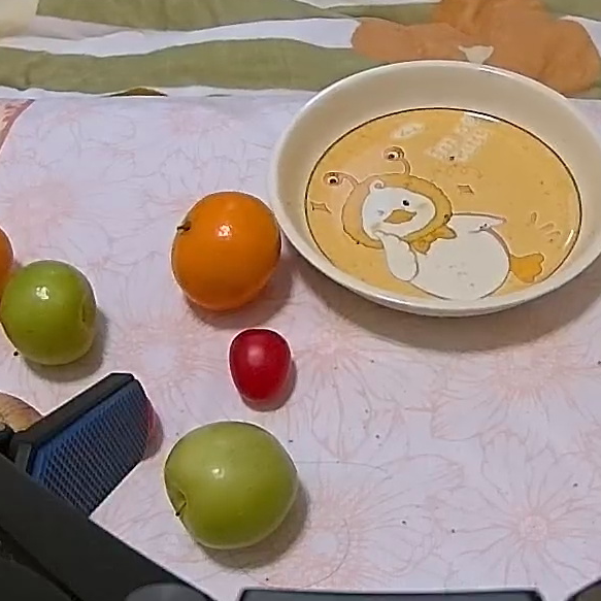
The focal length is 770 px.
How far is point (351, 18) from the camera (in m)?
0.920
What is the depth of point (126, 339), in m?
0.389
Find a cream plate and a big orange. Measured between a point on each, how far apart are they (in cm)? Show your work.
Cream plate: pixel (447, 191), depth ≈ 45.9 cm
Big orange: pixel (224, 251), depth ≈ 37.5 cm
Gap in the image plane ≈ 12.0 cm
Depth gap = 45.9 - 37.5 = 8.4 cm
Total distance = sqrt(gap in the image plane^2 + depth gap^2) = sqrt(12.0^2 + 8.4^2) = 14.6 cm
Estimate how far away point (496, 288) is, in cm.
40.7
